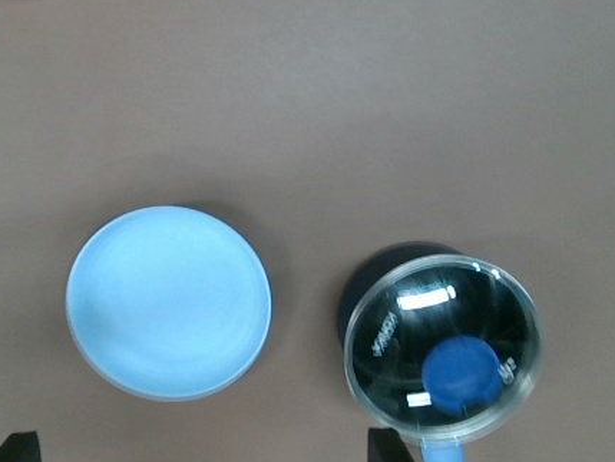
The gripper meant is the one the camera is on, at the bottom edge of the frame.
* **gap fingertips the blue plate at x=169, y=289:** 0.400 metres
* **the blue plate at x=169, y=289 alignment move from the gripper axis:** left by 0.058 metres, then down by 0.038 metres
